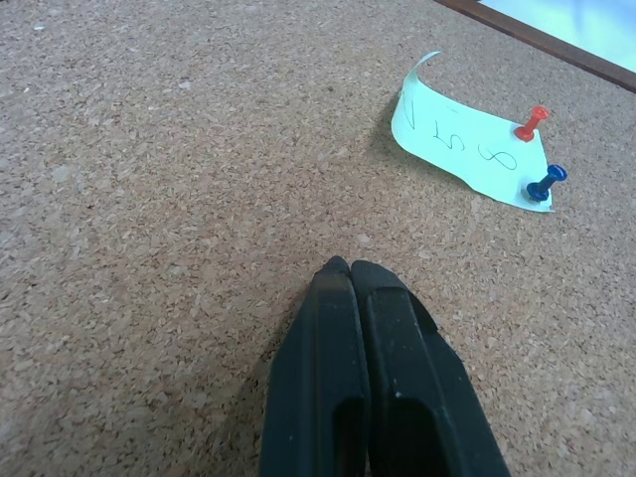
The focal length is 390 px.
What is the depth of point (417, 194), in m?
0.133
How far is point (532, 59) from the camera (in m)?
0.208
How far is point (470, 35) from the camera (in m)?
0.210
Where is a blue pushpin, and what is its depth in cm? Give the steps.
Location: (547, 181)
Edge pixels: (531, 198), (562, 167)
Size in pixels = sqrt((562 - 531)**2 + (198 - 167)**2) = 44 px
Actual size ~ 1.4 cm
Distance = focal length * actual size / size in pixels = 390 * 1.4 / 44 = 12.4 cm
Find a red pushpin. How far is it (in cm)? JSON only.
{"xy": [534, 120], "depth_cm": 15.6}
